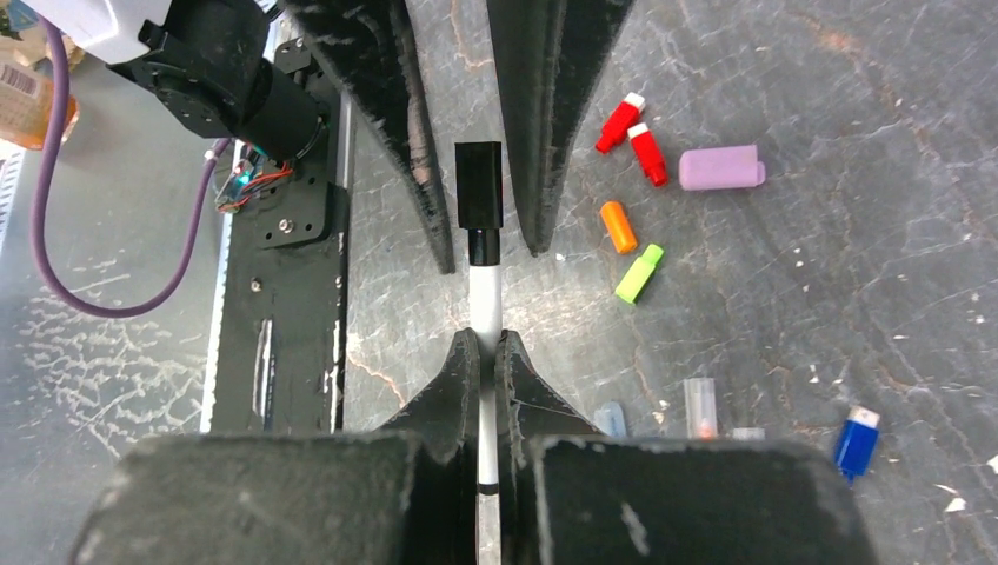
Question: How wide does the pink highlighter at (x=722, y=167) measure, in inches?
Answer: 1

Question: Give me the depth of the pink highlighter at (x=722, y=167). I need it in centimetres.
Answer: 28

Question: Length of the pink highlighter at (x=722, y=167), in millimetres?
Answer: 44

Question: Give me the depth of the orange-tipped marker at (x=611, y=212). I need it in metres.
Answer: 0.30

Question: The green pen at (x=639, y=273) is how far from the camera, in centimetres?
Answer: 29

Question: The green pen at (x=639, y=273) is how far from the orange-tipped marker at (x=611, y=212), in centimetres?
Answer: 4

